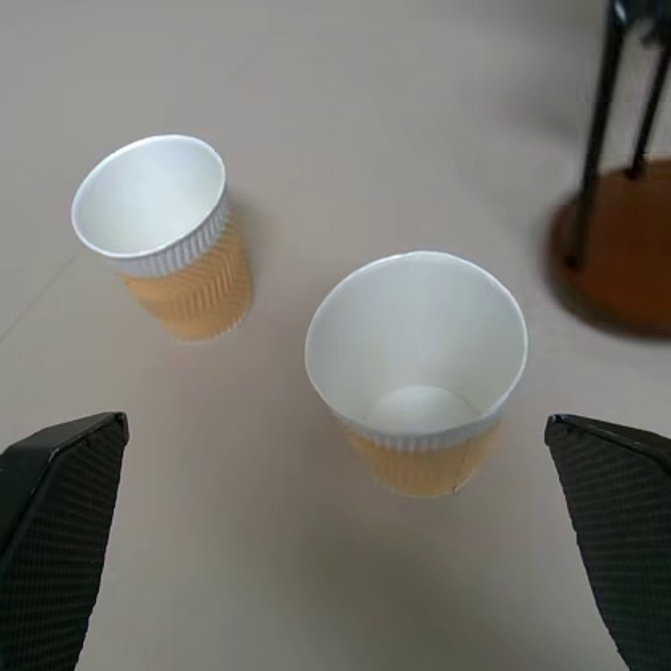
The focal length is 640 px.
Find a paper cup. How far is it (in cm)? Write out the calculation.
Location: (152, 204)
Endpoints: (111, 155), (249, 304)
Size in the image = √((249 − 111)² + (304 − 155)²) = 203 px
True size ≈ 9.8 cm
Depth = focal length × true size / size in the image = 640 × 9.8 / 203 = 30.9 cm
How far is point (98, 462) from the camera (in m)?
0.090
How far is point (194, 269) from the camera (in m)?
0.273
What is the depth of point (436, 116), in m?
0.366
